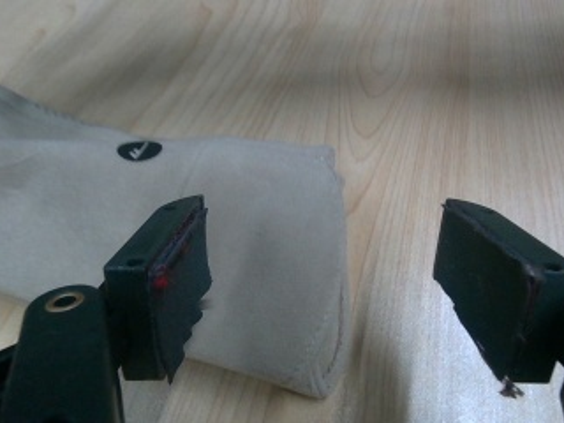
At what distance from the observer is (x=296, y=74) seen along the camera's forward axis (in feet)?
0.69

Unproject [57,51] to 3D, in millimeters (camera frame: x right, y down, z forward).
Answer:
(-142, -101, 242)

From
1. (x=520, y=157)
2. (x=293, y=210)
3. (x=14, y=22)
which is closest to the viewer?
(x=293, y=210)

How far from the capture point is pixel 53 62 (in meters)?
0.23

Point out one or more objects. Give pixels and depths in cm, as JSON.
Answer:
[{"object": "cuff", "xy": [267, 230], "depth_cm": 14.0}]

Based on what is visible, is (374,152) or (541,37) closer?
(374,152)

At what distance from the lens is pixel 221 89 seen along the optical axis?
208mm

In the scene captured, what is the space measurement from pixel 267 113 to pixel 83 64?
0.12 metres

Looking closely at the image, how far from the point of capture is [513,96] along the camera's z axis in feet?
0.62

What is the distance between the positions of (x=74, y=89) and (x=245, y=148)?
12.3 centimetres

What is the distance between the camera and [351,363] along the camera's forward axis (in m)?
0.12

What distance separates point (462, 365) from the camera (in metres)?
0.12

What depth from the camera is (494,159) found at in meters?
0.17

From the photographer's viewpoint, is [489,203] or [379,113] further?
[379,113]

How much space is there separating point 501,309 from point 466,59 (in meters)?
0.18

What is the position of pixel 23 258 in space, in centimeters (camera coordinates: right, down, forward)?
(-9.4, 1.7, 14.0)

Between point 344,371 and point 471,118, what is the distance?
13.3 centimetres

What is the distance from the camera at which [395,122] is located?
18.3 centimetres
